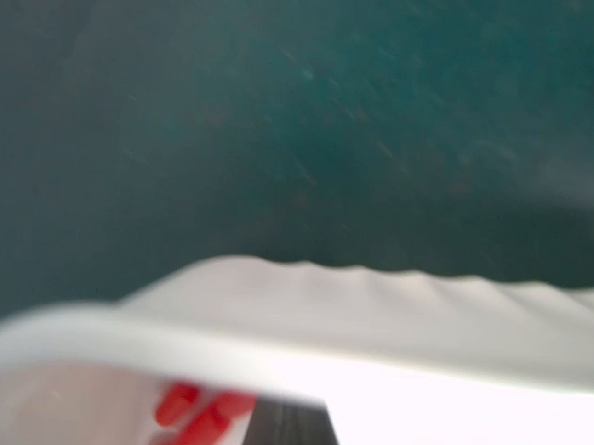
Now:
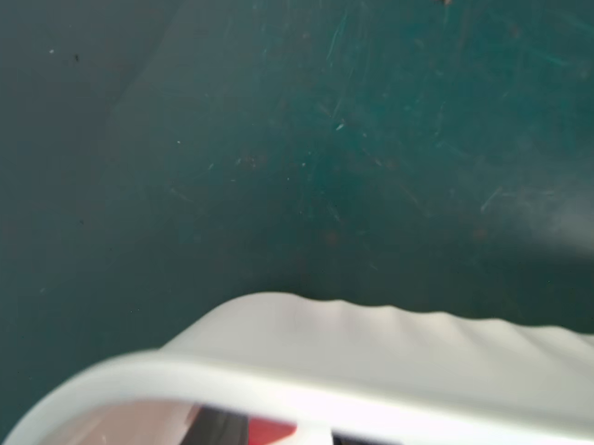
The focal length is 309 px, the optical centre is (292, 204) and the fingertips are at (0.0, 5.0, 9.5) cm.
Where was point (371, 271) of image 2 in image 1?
[346, 233]
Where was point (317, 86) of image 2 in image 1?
[282, 29]
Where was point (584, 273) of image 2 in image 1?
[571, 226]
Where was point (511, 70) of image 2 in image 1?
[494, 3]
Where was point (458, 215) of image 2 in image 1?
[437, 169]
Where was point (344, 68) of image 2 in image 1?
[311, 8]
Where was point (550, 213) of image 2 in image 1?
[535, 163]
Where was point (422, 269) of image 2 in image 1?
[401, 229]
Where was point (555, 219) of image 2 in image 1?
[540, 170]
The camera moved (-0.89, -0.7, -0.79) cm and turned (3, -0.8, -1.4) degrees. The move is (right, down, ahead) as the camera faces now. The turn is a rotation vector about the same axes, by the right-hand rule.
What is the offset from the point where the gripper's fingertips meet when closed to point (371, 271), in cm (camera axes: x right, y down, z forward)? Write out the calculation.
In image 1: (346, 233)
Lens distortion: small
With the camera's turn undone = (346, 233) rotated by (-3, 0.8, 1.4) degrees = (350, 251)
Parallax in x = 350 - 371 = -21 px
Pixels from centre = 350 - 292 = 58 px
Depth = (focal length * move right - pixels from centre * move ahead) / parallax = (309 * (-0.89) - 58 * (-0.79)) / (-21) = (-275.01 - (-45.82)) / (-21) = -229.19 / (-21) = 10.9 cm
Right of the camera ≈ 2.8 cm
Down from the camera ≈ 2.2 cm
Offset = (right, down, depth) - fingertips = (2.8, 2.2, 10.9) - (0.0, 5.0, 9.5) = (2.8, -2.8, 1.4) cm
Between the fingers? no
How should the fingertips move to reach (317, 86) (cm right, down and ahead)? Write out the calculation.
In image 1: (282, 29)
Lens distortion: small
With the camera's turn undone = (282, 29) rotated by (-3, 0.8, 1.4) degrees = (290, 50)
Parallax in y = 50 - 86 = -36 px
Pixels from centre = 50 - 204 = -154 px
Depth = (focal length * move down - pixels from centre * move ahead) / parallax = (309 * (-0.7) - (-154) * (-0.79)) / (-36) = (-216.3 - 121.66) / (-36) = -337.96 / (-36) = 9.4 cm
Right of the camera ≈ 0.8 cm
Down from the camera ≈ -3.4 cm
Offset = (right, down, depth) - fingertips = (0.8, -3.4, 9.4) - (0.0, 5.0, 9.5) = (0.8, -8.4, -0.1) cm
Between the fingers? no
